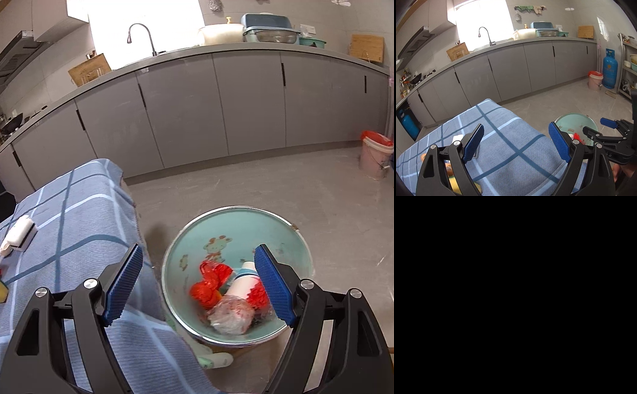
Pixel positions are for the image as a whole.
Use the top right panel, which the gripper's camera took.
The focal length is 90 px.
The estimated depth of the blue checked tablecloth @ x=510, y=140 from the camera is 22.9 cm.
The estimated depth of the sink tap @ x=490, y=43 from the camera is 120.5 cm.
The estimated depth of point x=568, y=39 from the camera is 97.8 cm.
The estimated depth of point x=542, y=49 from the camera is 101.4 cm.
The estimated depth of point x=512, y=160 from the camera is 17.9 cm.
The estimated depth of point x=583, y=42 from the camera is 104.1 cm.
